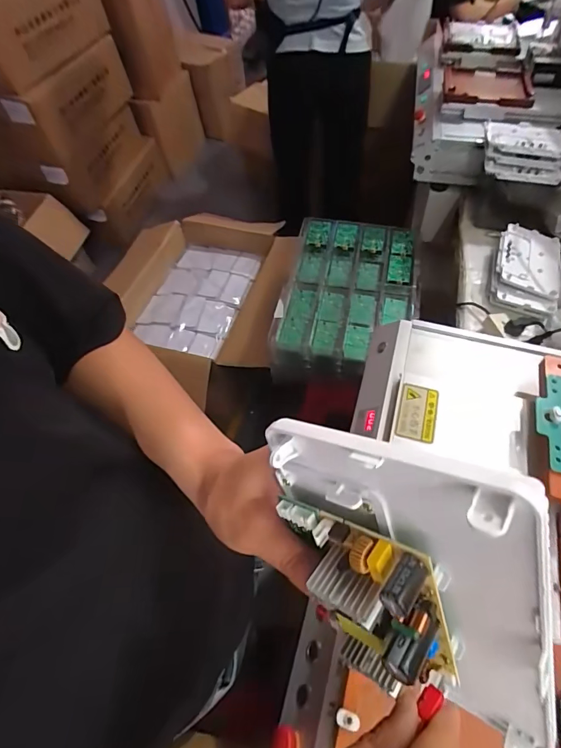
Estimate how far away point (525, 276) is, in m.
0.871
